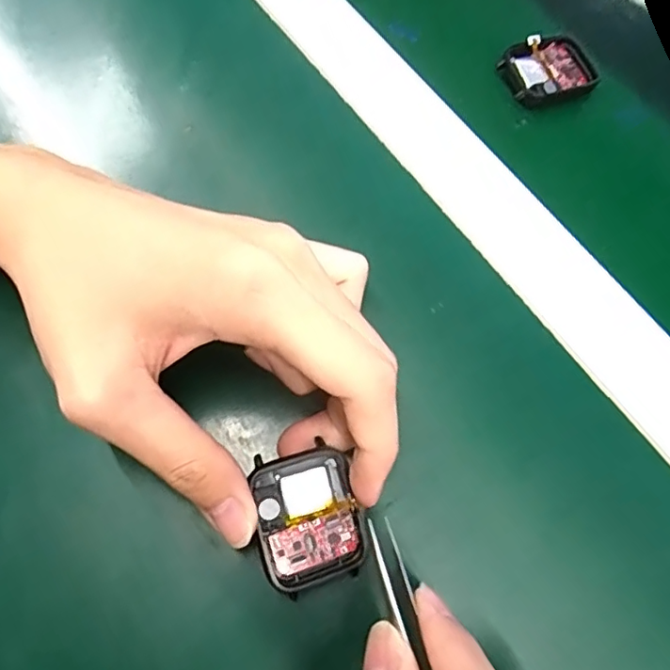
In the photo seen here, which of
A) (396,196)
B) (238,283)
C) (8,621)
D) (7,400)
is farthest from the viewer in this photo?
(396,196)

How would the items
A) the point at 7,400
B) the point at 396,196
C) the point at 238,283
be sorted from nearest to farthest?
1. the point at 238,283
2. the point at 7,400
3. the point at 396,196

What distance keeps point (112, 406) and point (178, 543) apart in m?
0.07

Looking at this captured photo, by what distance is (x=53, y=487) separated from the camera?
0.20 m

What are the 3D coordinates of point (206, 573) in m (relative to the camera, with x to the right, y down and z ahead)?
(-0.046, 0.085, 0.196)

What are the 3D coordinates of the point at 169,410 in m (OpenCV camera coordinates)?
(-0.052, 0.024, 0.174)

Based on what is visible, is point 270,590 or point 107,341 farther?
point 270,590

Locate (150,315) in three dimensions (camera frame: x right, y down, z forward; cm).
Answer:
(-5.6, -0.6, 16.7)

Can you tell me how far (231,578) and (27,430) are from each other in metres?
0.09

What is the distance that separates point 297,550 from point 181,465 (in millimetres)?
52

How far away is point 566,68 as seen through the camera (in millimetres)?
290

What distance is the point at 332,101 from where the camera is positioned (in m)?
0.28

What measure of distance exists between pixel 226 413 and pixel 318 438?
5.5 centimetres

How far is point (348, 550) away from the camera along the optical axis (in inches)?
7.63

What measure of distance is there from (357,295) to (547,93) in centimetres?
15.9

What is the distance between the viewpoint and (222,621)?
0.626 feet

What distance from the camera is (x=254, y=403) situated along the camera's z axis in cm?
23.6

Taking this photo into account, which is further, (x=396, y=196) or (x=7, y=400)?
(x=396, y=196)

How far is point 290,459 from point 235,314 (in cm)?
6.1

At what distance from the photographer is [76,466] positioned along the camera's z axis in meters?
0.20

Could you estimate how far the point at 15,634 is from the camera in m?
0.18

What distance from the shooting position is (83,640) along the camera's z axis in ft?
0.60

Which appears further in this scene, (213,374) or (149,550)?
(213,374)
